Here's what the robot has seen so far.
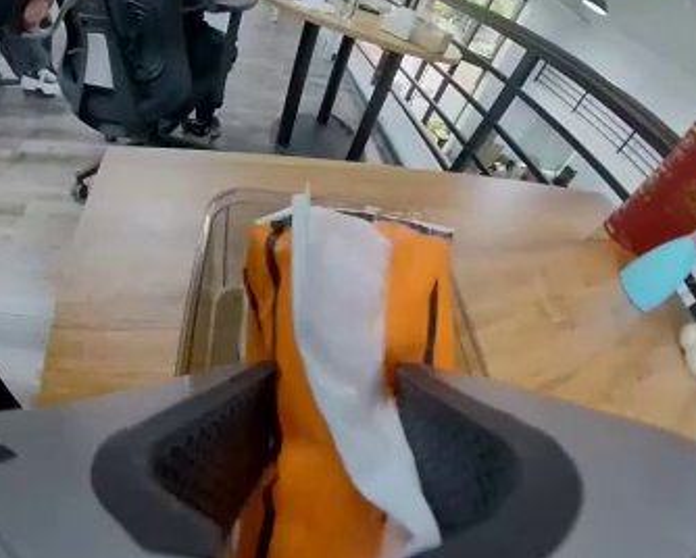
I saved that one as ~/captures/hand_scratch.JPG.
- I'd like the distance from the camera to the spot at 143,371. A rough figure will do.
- about 185 mm
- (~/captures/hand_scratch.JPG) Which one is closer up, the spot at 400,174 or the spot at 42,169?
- the spot at 400,174
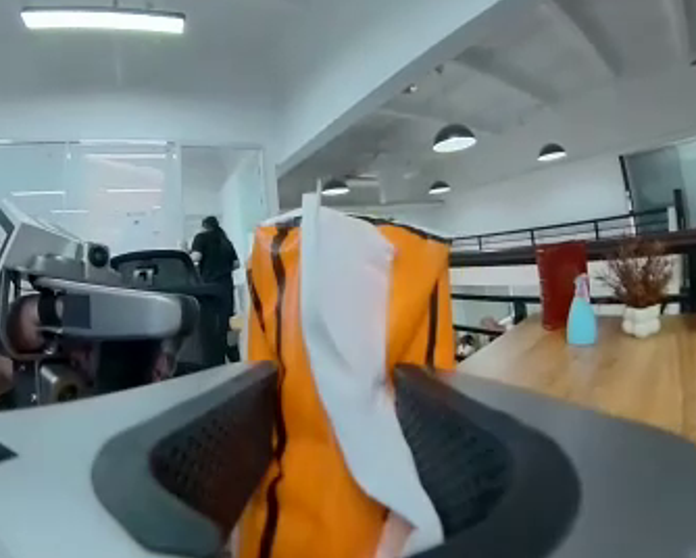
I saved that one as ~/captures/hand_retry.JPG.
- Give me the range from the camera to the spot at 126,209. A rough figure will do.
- about 2609 mm
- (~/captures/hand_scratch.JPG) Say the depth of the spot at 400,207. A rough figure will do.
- about 360 mm
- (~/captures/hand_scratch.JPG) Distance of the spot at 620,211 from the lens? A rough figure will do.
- about 513 mm
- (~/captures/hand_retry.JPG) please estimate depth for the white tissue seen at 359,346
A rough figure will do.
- about 106 mm
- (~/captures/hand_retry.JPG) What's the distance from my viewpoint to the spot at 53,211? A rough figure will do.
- about 2234 mm
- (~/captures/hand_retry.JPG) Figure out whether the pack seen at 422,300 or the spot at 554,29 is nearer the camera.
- the pack seen at 422,300
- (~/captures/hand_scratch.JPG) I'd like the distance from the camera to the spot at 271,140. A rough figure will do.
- about 1558 mm
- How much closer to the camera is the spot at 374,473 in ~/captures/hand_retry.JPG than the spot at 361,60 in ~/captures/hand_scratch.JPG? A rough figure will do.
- 2303 mm
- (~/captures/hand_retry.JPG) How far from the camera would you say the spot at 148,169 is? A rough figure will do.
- about 2690 mm
